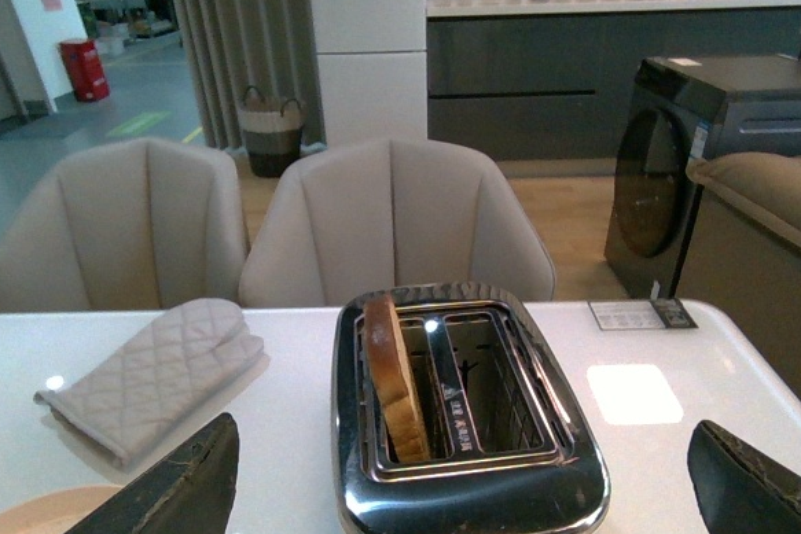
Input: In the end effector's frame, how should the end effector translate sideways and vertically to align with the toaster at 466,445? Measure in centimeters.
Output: Shift 1.9 centimeters right and 15.3 centimeters down.
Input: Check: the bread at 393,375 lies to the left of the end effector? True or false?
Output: True
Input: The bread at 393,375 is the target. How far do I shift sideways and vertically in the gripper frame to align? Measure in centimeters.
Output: You'd move 2.3 centimeters left and 12.1 centimeters down.
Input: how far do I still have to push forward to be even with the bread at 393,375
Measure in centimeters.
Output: Roughly 18.2 centimeters.
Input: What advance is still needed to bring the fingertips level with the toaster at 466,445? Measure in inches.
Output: 6.2 inches ahead.
